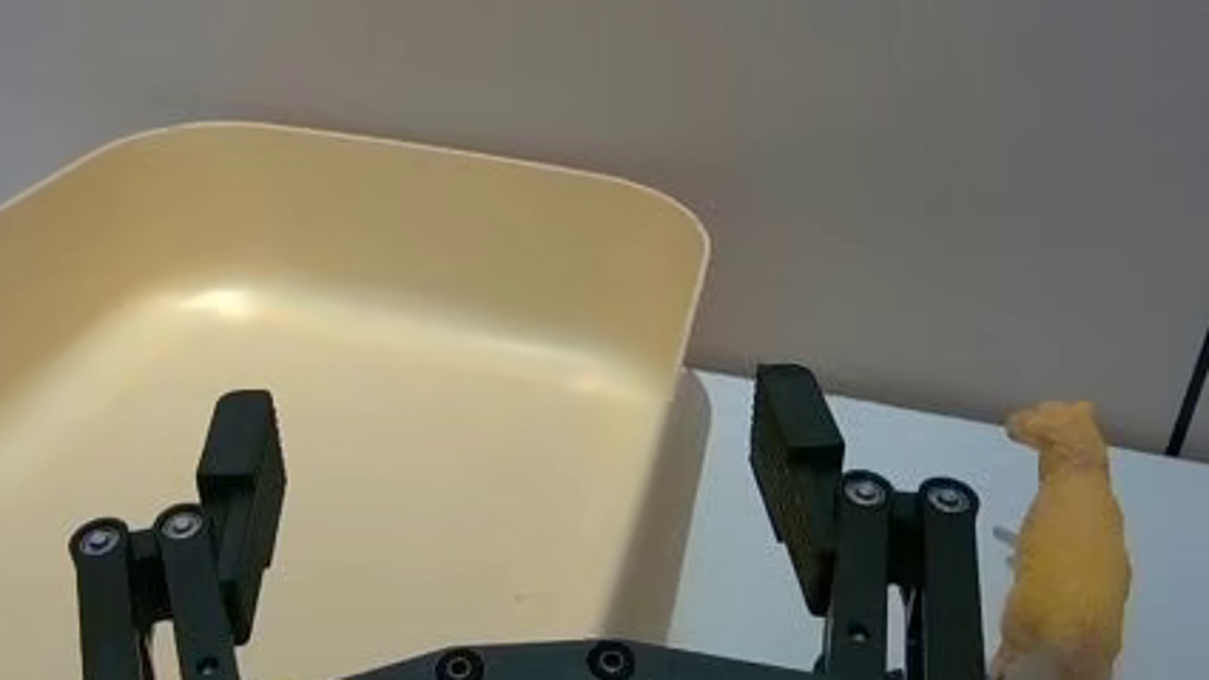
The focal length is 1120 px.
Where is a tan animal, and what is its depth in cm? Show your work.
Location: (1065, 564)
Endpoints: (1017, 578), (1128, 586)
Apparent span = √((1128 − 1017)² + (586 − 578)²) = 111 px
Actual span ≈ 2.8 cm
Depth = focal length × actual span ÷ apparent span = 1120 × 2.8 ÷ 111 = 28.3 cm
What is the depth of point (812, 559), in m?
0.152
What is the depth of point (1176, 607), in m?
0.365
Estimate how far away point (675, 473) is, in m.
0.406
